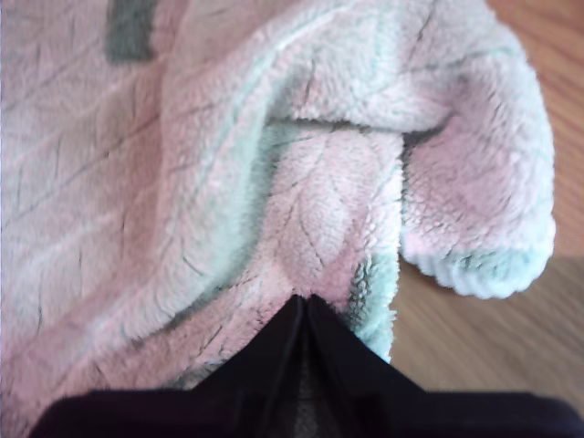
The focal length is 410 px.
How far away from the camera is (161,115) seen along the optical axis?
0.146 metres

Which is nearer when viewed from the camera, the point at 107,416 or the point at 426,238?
the point at 107,416

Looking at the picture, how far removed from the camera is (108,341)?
0.136m

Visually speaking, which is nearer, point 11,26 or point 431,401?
point 431,401

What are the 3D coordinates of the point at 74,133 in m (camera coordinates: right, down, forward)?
(-0.084, -0.033, 0.156)

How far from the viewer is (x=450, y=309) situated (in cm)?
12.6

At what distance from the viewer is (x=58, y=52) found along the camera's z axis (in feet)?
0.528

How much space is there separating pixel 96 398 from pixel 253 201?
0.086 metres

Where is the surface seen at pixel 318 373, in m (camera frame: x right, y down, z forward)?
(0.005, 0.039, 0.105)

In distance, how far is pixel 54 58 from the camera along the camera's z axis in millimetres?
161

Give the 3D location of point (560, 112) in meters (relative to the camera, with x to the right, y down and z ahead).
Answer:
(0.085, -0.035, 0.135)

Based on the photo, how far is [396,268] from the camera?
122 mm

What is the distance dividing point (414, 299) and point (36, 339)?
125 mm

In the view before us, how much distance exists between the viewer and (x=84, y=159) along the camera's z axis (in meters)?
0.154

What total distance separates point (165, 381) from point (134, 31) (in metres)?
0.130

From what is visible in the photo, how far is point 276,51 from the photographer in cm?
12.8

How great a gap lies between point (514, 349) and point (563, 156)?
0.063 meters

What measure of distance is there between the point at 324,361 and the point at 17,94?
0.154m

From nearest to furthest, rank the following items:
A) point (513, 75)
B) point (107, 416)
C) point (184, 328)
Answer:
point (107, 416) → point (513, 75) → point (184, 328)

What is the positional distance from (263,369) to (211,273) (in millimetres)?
53

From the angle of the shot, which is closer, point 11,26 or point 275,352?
point 275,352

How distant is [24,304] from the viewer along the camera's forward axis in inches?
5.60

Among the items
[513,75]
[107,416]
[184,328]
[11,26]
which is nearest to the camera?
[107,416]
